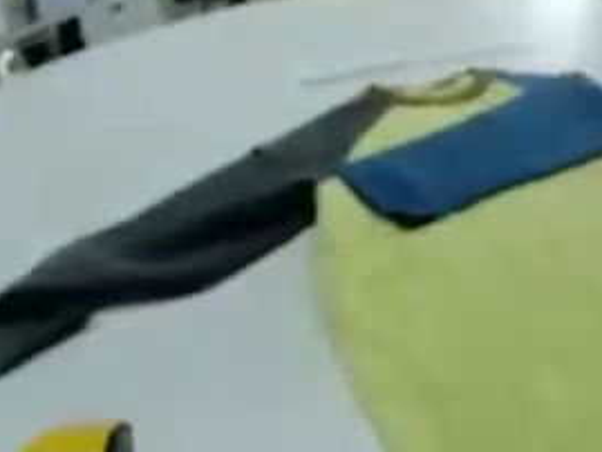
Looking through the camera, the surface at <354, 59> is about 23 inches away.
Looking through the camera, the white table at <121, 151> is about 19 inches away.
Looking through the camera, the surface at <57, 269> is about 12 inches away.
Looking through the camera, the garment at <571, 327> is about 8 inches away.
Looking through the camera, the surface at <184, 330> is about 11 inches away.
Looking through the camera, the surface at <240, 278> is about 12 inches away.
